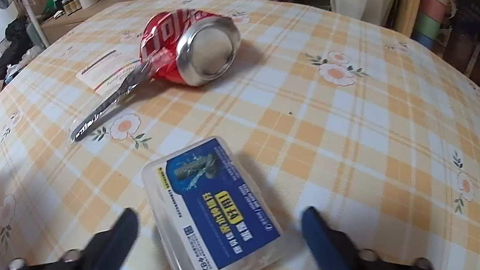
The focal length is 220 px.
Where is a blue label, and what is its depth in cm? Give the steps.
Position in the image: (216, 214)
Endpoints: (192, 217), (247, 185)
Span in pixels = sqrt((247 - 192)**2 + (217 - 185)**2) = 64 px
Actual span ~ 3.1 cm
Depth = focal length * actual span / span in pixels = 220 * 3.1 / 64 = 10.7 cm
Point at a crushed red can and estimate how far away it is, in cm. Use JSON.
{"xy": [190, 46], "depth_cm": 16.2}
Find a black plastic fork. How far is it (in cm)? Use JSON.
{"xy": [111, 103], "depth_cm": 18.9}
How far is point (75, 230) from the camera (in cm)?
13.0
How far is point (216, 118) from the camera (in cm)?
17.5
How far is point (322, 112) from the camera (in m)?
0.168
